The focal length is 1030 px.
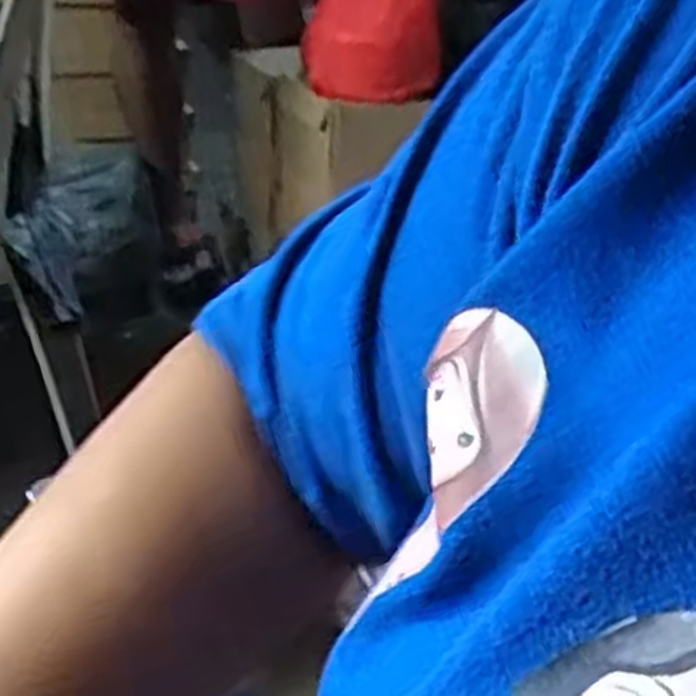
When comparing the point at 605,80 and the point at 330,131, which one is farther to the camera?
the point at 330,131

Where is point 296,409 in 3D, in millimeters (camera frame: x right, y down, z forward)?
(-15, 18, 303)

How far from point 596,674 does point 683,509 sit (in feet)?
0.101

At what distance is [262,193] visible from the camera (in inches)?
51.21

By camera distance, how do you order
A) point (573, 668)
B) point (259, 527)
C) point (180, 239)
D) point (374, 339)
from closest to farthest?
point (573, 668) < point (374, 339) < point (259, 527) < point (180, 239)

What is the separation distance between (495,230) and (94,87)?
1725 mm

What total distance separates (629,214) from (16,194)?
0.916 m

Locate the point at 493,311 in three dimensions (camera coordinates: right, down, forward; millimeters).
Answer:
(31, -8, 216)

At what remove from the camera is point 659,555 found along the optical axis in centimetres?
16.6

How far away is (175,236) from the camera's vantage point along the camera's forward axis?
1.763 m

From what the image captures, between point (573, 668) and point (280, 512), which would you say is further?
point (280, 512)

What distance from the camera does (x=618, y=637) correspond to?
0.548ft

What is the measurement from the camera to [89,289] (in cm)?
168.4

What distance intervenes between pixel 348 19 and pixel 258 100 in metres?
0.228

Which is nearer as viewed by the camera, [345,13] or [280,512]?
[280,512]

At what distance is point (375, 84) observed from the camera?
1089 mm

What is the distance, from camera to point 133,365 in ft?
6.075

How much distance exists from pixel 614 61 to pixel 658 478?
0.297ft

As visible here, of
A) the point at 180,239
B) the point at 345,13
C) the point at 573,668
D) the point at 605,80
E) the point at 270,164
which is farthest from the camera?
the point at 180,239

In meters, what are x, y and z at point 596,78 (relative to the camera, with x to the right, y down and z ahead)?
(0.052, -0.056, 0.213)

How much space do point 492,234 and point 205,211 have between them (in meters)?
1.572

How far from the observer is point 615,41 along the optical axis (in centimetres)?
21.3

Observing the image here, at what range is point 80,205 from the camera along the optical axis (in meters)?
1.649
